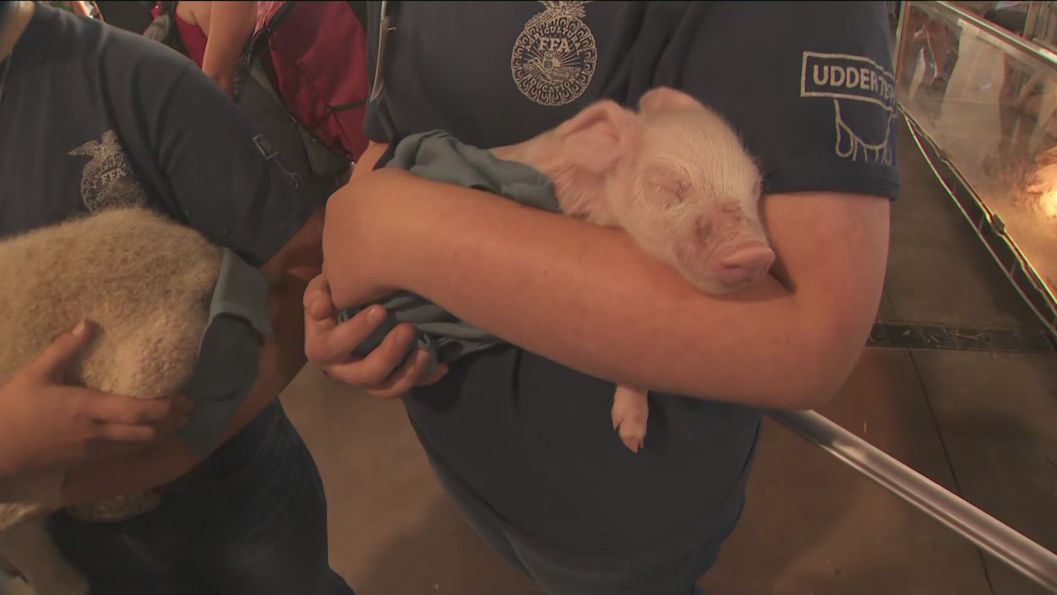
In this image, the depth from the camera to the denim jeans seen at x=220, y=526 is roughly 61 cm.
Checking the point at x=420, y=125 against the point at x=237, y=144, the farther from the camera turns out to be the point at x=237, y=144.
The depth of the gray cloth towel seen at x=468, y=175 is 38 cm.
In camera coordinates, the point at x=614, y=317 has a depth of 35 cm.
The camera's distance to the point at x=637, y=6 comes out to 33 cm.
